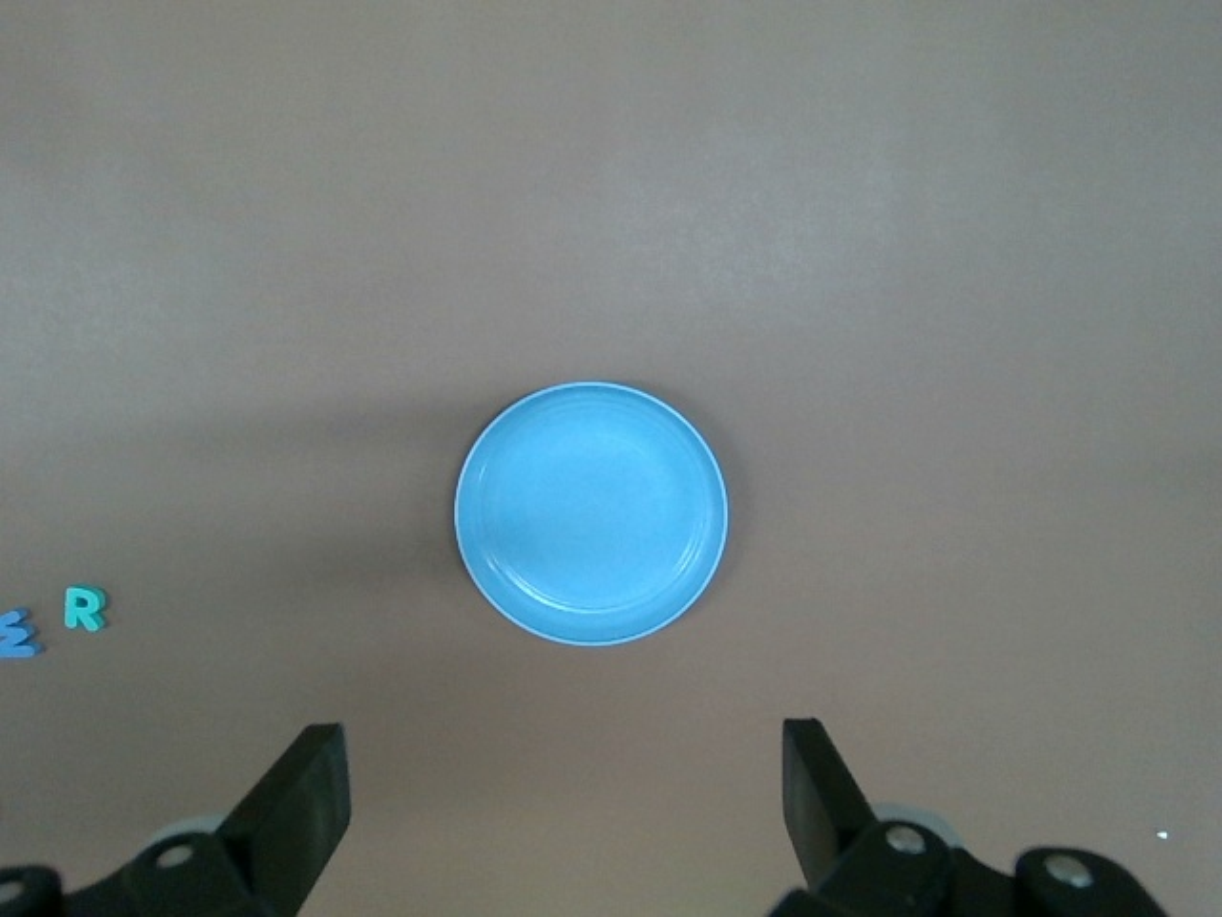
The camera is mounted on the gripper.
Operator: Find the true width of the blue plate.
Robot: Probably around 19.6 centimetres.
Operator: Along the viewing direction, how far away is the blue plate?
Robot: 55.2 centimetres, roughly.
